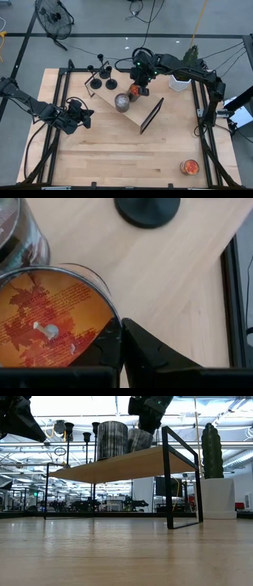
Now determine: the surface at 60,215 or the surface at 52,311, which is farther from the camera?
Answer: surface at 60,215
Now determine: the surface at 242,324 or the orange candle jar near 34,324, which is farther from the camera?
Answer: surface at 242,324
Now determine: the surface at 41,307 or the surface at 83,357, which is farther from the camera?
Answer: surface at 41,307
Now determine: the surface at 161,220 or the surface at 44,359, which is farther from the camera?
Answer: surface at 161,220
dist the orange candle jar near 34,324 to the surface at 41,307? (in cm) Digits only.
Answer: 1
